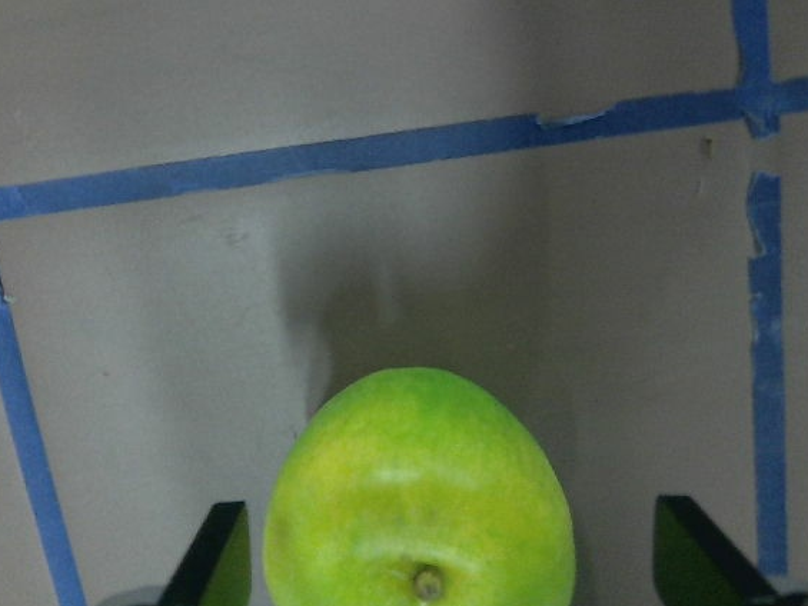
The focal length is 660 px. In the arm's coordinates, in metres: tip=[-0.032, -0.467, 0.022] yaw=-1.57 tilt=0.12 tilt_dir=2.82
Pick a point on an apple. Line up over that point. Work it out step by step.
Apple: at (419, 502)
Going straight down, the gripper lands at: (446, 512)
Gap right in the image ≈ -0.006 m
Gap up in the image ≈ 0.014 m
Image right, in the arm's axes = (cos(yaw), sin(yaw)) = (cos(-1.57), sin(-1.57)) = (0.001, -1.000)
Image up, in the arm's axes = (-sin(yaw), cos(yaw)) = (1.000, 0.001)
Move = gap right · image right + gap up · image up = -0.006 · (0.001, -1.000) + 0.014 · (1.000, 0.001) = (0.014, 0.006) m
New position = tip + move = (-0.032, -0.467) + (0.014, 0.006) = (-0.018, -0.461) m
Length of the move = √(0.014² + 0.006²) = 0.015 m
Lined up before moving (within 0.02 m)? 0.015 < 0.02, so yes
